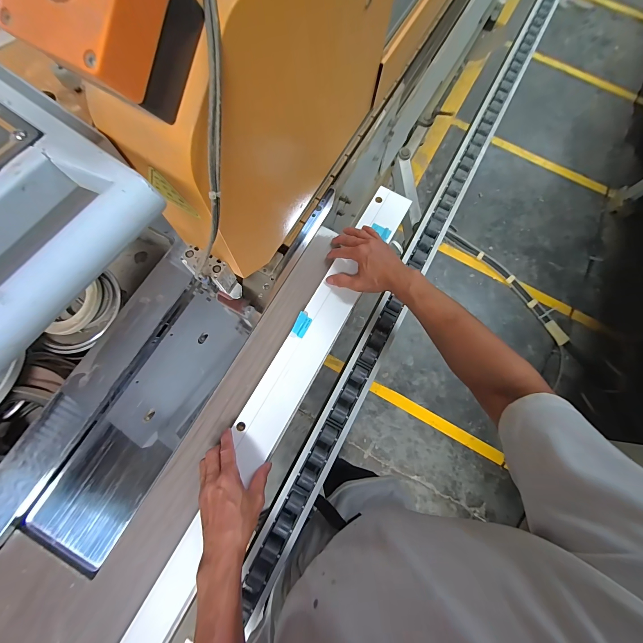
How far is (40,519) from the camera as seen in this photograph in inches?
17.06

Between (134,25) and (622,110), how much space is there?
2858 mm

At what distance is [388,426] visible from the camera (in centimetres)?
135.9

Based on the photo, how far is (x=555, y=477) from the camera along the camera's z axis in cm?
24.6

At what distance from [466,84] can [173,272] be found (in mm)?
2393

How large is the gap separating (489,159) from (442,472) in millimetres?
1804

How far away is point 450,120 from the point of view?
1.766 meters

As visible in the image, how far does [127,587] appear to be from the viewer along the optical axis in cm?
40.8

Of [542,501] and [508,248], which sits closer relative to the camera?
[542,501]

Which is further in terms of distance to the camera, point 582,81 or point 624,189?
point 582,81

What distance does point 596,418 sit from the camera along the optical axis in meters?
1.363

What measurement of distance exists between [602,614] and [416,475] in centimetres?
126.3

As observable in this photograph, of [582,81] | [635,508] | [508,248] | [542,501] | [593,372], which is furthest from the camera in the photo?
[582,81]

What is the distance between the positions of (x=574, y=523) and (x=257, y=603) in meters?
0.439

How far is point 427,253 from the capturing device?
59.8cm

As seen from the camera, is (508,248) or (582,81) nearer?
(508,248)

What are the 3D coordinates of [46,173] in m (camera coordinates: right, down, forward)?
(-0.195, -0.104, 0.206)

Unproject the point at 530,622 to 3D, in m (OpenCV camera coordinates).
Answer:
(0.135, 0.195, 0.188)

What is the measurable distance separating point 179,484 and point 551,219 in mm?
2137

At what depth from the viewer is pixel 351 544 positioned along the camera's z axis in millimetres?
351

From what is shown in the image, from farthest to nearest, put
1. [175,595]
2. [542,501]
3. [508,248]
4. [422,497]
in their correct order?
1. [508,248]
2. [422,497]
3. [175,595]
4. [542,501]

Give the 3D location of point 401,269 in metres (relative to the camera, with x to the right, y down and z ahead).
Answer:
(0.131, -0.086, 0.478)

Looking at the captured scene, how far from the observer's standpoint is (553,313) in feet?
5.088
